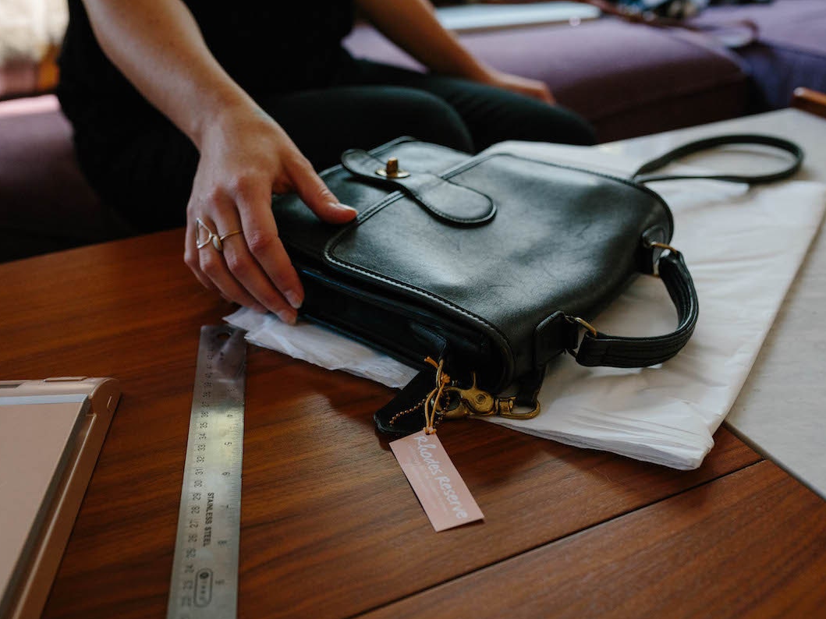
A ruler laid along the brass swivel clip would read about fifty millimetres.
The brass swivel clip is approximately twenty-four millimetres in width.
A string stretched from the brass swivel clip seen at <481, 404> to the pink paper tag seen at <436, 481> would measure fifty-two millimetres.
